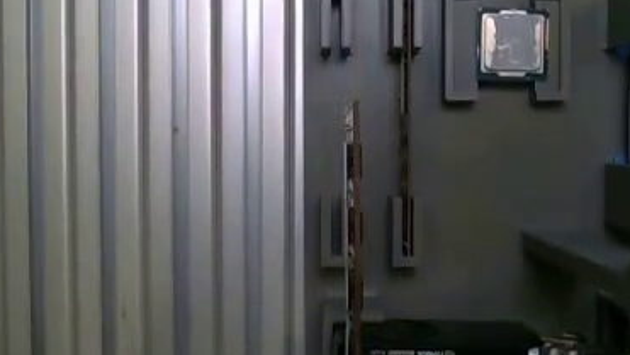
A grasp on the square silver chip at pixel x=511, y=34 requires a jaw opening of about 3 cm.
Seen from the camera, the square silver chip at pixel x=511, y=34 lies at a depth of 34 cm.
